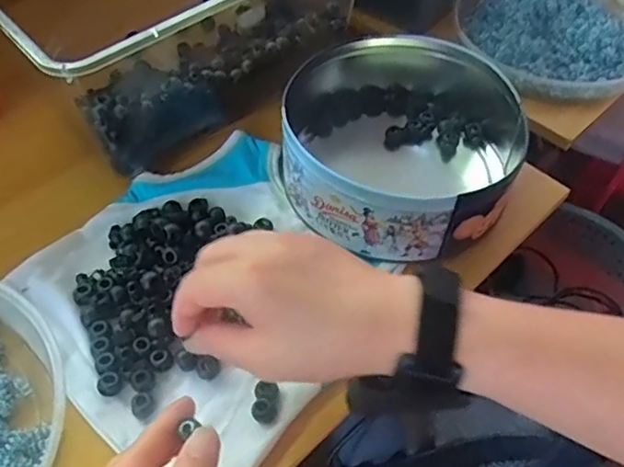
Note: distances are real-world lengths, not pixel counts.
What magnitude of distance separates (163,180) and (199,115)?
0.209ft

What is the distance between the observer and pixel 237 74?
510mm

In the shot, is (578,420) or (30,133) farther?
(30,133)

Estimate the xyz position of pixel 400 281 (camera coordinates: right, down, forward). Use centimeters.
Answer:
(4.7, 2.6, 32.0)

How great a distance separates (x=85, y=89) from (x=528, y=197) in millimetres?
428

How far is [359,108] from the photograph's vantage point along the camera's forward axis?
22.48 inches

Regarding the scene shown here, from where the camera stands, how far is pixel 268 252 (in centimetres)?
32.1

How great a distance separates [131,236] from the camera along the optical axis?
0.465m

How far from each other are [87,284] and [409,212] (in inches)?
9.38

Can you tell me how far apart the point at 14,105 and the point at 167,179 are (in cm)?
19.4

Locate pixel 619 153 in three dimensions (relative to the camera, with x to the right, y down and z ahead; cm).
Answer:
(41.4, -10.7, 80.9)

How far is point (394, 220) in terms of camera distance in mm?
424

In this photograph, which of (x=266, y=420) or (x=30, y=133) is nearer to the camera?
(x=266, y=420)

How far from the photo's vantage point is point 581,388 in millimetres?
315

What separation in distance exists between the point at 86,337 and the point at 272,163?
20.6 cm

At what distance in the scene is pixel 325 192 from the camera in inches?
17.20

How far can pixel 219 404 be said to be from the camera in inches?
15.87

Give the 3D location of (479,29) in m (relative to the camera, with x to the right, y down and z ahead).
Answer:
(0.187, -0.229, 0.675)

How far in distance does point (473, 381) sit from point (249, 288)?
0.416 ft

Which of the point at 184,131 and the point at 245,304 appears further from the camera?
the point at 184,131

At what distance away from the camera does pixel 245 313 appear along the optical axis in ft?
1.061

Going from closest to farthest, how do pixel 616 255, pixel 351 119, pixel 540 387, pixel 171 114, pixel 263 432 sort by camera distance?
1. pixel 540 387
2. pixel 263 432
3. pixel 171 114
4. pixel 351 119
5. pixel 616 255

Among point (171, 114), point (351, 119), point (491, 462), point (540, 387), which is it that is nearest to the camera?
point (540, 387)
